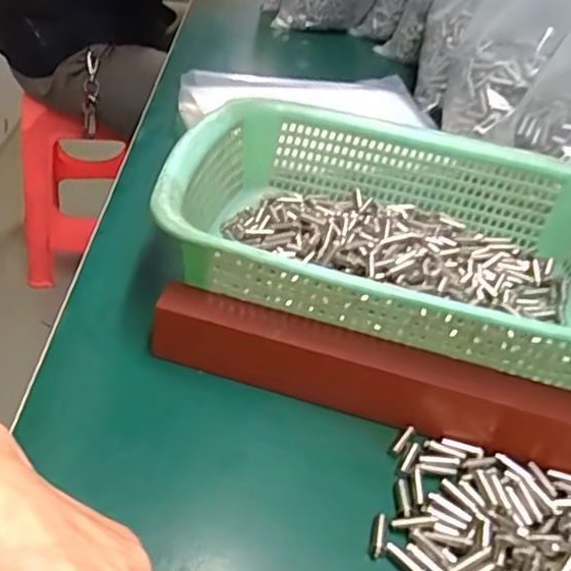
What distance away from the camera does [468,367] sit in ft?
1.10

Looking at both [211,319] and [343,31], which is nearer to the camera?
[211,319]

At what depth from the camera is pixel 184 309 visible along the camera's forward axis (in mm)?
321

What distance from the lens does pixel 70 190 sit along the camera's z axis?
1.79m

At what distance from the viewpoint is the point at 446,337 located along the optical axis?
0.33m

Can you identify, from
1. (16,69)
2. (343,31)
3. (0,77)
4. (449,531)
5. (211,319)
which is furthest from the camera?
(0,77)

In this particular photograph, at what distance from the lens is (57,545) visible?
17.7 centimetres

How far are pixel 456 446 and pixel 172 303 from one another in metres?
0.17

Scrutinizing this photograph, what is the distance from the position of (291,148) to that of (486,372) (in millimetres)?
244

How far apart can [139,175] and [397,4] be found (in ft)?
1.84

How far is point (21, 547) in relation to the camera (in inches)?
6.72

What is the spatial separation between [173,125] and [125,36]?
2.484 feet

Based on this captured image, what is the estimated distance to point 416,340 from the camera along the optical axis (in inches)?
13.14

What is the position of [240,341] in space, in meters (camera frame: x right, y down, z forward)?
(-0.025, 0.031, 0.322)

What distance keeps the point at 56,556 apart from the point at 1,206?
6.075 feet

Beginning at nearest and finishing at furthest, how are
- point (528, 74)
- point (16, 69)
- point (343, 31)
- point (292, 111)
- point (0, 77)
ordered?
1. point (292, 111)
2. point (528, 74)
3. point (343, 31)
4. point (16, 69)
5. point (0, 77)

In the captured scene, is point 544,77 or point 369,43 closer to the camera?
point 544,77

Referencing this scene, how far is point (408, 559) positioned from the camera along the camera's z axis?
0.27 m

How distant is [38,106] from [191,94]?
0.88m

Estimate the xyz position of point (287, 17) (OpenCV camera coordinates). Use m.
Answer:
(-0.005, -0.379, 0.926)

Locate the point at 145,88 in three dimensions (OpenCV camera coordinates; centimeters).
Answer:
(-29.0, -39.3, 124.7)

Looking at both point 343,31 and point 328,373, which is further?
point 343,31

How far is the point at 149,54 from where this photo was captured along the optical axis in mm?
1218
